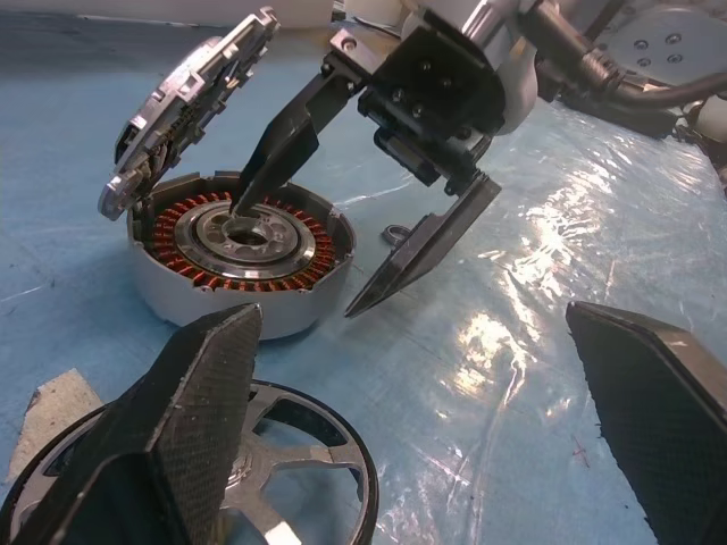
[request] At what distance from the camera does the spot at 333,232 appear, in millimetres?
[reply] 211 mm.
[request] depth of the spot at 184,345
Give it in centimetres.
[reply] 7.6 cm.
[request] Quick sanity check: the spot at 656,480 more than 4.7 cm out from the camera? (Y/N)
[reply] Y.
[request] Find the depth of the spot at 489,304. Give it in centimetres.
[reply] 24.8 cm.
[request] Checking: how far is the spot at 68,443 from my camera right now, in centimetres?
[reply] 11.4 cm.
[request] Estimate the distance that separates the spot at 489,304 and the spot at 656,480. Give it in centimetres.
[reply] 17.8 cm.
